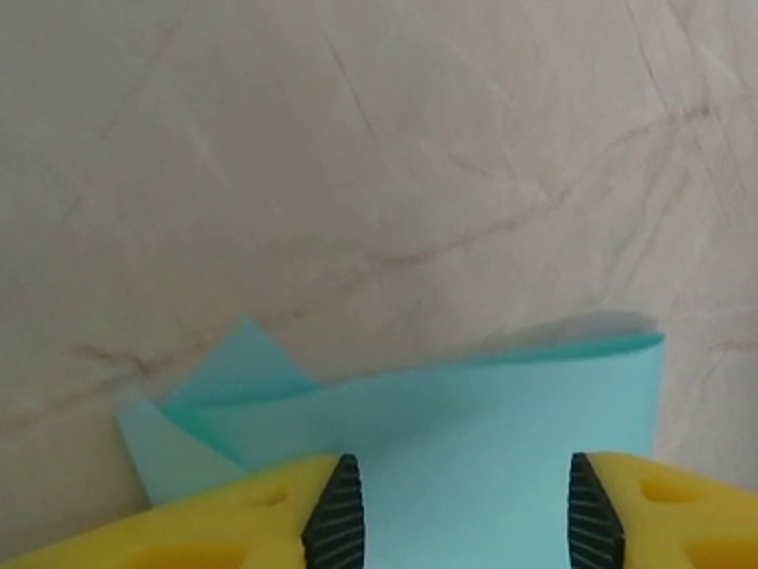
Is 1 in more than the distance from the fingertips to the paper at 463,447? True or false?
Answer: True.
